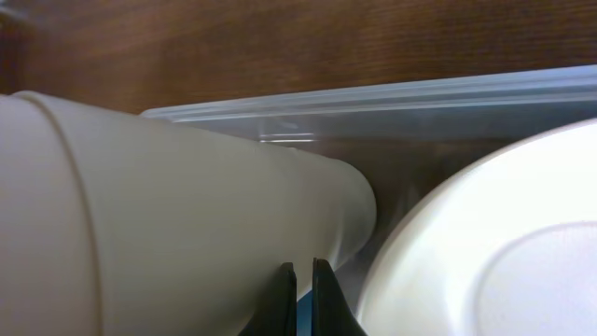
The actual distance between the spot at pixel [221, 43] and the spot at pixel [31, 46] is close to 45.2 cm.
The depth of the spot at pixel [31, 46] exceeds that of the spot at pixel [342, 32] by 29.3 cm.
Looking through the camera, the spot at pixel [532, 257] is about 13.4 cm away.
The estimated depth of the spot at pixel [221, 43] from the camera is 26.8 cm.
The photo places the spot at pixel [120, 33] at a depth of 35.6 cm.
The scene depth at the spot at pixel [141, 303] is 6.3 cm.
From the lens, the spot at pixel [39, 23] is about 48.0 cm away.
